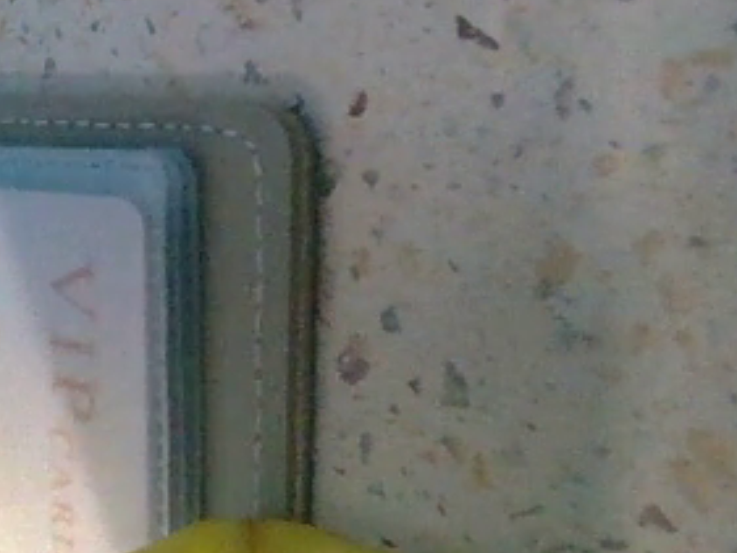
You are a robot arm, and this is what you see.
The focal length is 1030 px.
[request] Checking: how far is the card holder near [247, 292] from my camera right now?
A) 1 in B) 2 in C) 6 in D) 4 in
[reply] D
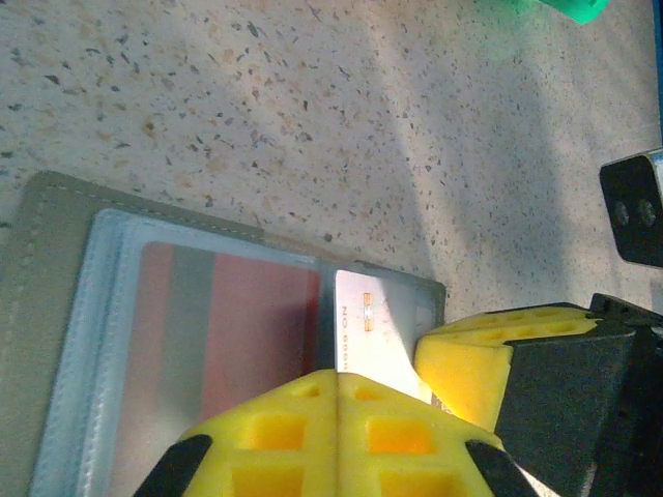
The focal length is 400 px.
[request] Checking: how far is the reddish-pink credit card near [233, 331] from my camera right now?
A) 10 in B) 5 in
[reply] B
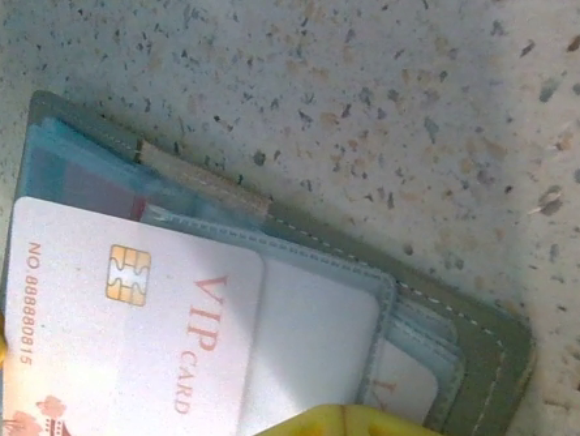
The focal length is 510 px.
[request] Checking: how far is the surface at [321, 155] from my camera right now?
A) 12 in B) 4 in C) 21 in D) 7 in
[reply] B
